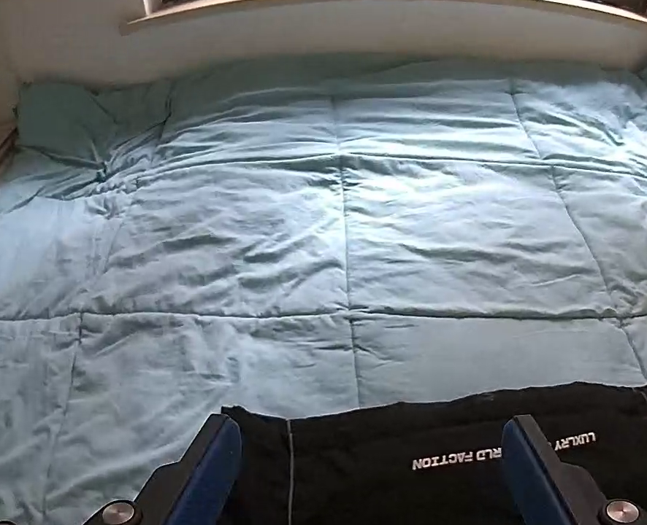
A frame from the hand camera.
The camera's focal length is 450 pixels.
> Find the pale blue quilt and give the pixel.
<355, 242>
